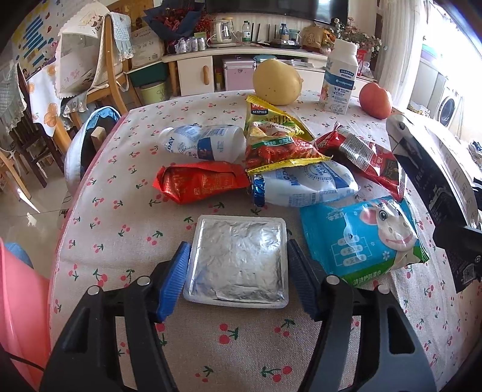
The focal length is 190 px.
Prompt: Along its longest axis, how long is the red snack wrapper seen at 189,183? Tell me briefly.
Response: Looks like 0.072 m.

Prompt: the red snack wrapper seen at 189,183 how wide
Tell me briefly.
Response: Probably around 0.029 m.

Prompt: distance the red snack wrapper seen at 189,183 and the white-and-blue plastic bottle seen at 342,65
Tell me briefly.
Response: The distance is about 0.287 m.

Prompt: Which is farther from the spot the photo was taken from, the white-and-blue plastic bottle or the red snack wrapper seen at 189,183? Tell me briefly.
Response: The white-and-blue plastic bottle is further.

